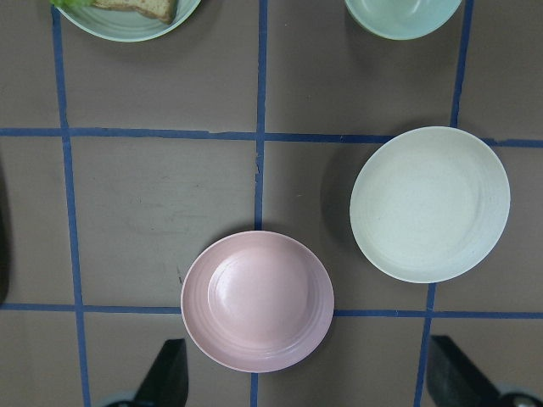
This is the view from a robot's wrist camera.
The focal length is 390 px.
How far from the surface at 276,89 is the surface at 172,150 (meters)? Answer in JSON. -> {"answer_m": 0.151}
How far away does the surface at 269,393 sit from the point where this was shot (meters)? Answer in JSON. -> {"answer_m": 0.577}
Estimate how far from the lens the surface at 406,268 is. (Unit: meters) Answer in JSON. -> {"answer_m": 0.525}
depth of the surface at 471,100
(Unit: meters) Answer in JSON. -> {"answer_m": 0.490}
